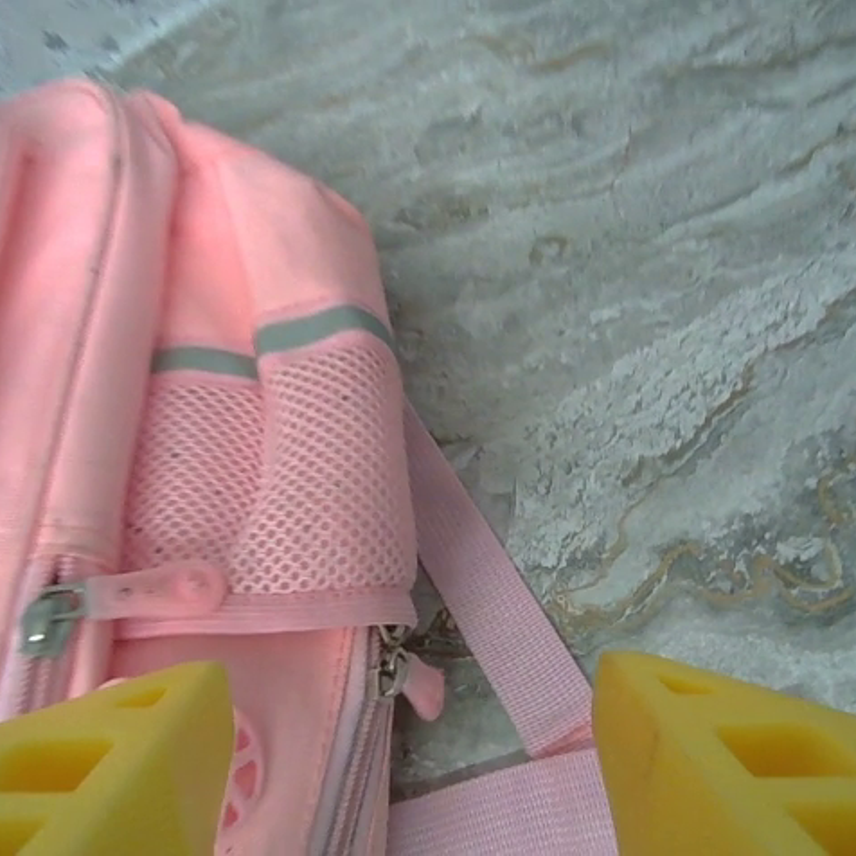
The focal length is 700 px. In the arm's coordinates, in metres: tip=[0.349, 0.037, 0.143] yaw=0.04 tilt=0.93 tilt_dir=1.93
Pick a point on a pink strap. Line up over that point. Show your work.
Pink strap: at (490, 605)
Where the gripper would land: (585, 714)
Offset right in the picture ≈ -0.026 m
Offset up in the picture ≈ 0.033 m
Picture right, in the arm's axes = (cos(yaw), sin(yaw)) = (cos(0.04), sin(0.04)) = (0.999, 0.040)
Picture up, in the arm's axes = (-sin(yaw), cos(yaw)) = (-0.040, 0.999)
Move = offset right × picture right + offset up × picture up = -0.026 × (0.999, 0.040) + 0.033 × (-0.040, 0.999) = (-0.027, 0.032) m
Target = tip + move = (0.349, 0.037) + (-0.027, 0.032) = (0.322, 0.069) m
Distance to move = √((-0.027)² + 0.032²) = 0.042 m
Lined up before the move (within 0.02 m)? 0.042 ≥ 0.02, so no
